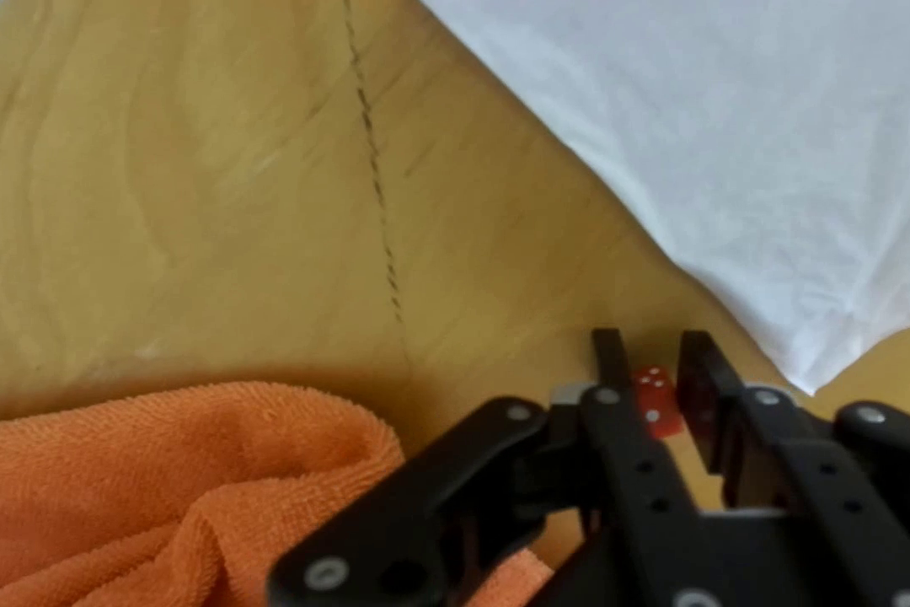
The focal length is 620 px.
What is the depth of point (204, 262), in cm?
16.6
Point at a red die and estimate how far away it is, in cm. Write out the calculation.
Location: (656, 400)
Endpoints: (648, 366), (667, 437)
Size in pixels = √((667 - 648)² + (437 - 366)²) = 73 px
Real size ≈ 2.0 cm
Distance from the camera = focal length × real size / size in pixels = 620 × 2.0 / 73 = 17.0 cm
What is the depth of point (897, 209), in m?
0.157
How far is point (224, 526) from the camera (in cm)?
15.6
